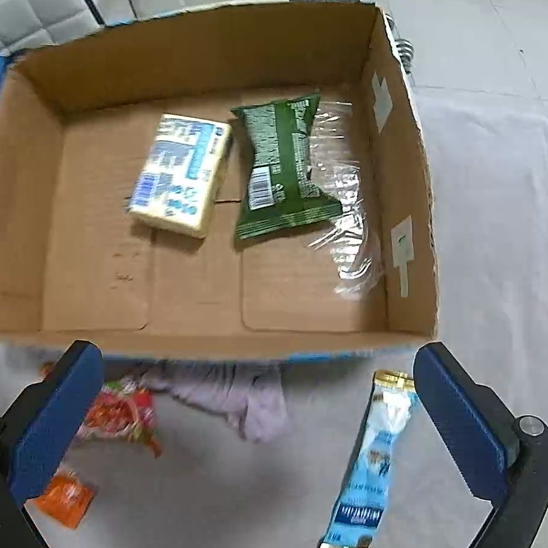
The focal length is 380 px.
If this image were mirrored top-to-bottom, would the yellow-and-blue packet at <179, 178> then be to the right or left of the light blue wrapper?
left

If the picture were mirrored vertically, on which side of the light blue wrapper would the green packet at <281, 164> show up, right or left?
left

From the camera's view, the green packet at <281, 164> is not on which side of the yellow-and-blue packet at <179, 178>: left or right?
left

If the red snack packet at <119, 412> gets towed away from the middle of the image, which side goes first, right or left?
left

